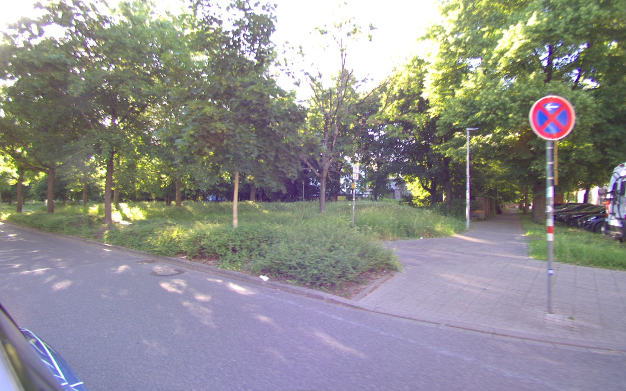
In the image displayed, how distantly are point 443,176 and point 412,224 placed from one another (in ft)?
43.5

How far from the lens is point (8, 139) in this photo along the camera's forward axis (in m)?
21.3

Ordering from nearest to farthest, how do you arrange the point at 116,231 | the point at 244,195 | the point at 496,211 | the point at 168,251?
the point at 168,251 < the point at 116,231 < the point at 496,211 < the point at 244,195

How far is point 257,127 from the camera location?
887cm

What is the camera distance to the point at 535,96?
14.6 ft

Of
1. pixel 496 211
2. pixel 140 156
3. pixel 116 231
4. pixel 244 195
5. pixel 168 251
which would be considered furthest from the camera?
pixel 244 195

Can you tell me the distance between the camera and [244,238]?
312 inches

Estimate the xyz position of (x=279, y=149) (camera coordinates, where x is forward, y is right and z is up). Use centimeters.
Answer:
(1020, -88, 136)

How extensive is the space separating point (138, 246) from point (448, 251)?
371 inches

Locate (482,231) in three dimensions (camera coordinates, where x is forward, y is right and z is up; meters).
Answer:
(14.56, 7.79, -1.61)

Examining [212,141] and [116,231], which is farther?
[116,231]

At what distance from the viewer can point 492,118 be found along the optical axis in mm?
14516

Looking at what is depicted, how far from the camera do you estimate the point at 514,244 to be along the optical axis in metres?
10.3

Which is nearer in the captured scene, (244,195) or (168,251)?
(168,251)

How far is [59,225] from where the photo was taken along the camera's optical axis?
1604 centimetres

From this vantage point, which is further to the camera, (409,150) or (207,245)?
(409,150)

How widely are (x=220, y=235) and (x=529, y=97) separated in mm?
6753

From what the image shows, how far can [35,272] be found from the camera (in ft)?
24.1

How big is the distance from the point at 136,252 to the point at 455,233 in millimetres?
11428

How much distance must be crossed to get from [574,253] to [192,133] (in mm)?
9492

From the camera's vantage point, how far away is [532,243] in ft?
34.0

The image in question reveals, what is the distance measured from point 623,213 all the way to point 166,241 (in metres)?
13.2

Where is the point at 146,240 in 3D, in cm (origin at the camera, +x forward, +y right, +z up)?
(1011, -502, -141)
